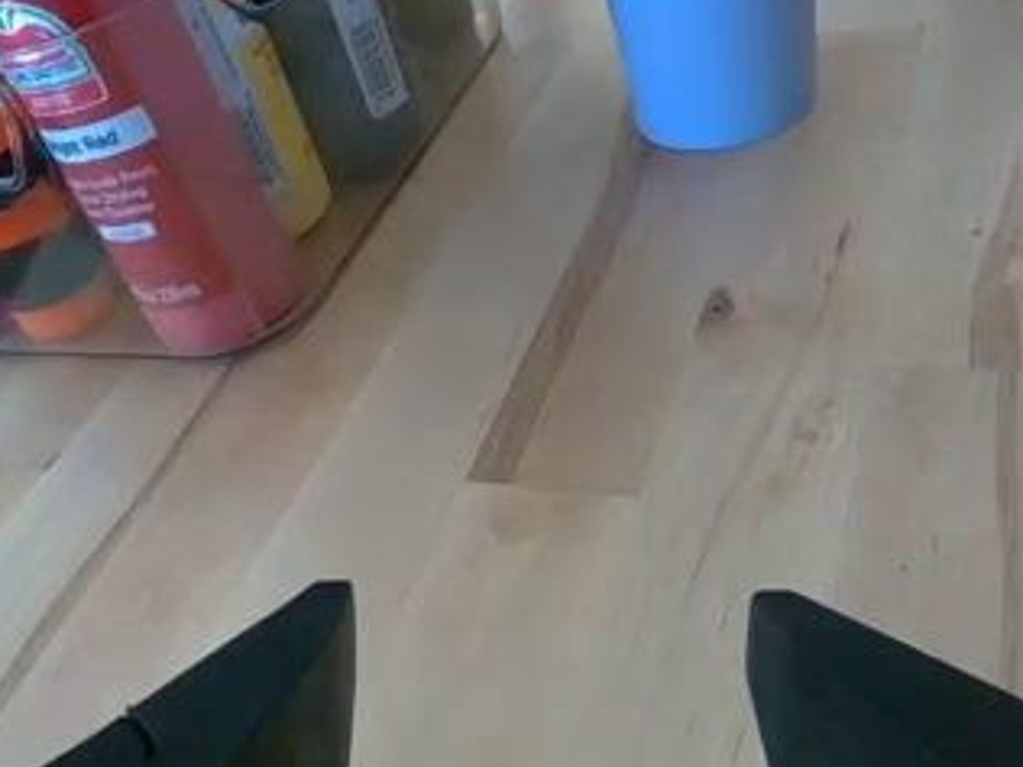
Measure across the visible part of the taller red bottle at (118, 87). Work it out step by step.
Physical size ≈ 4.4 cm
Endpoints: (41, 132), (193, 45)
Size in pixels = √((193 − 41)² + (132 − 45)²) = 175 px
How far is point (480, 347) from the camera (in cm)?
29.3
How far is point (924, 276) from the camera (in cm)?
26.3
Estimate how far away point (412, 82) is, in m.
0.38
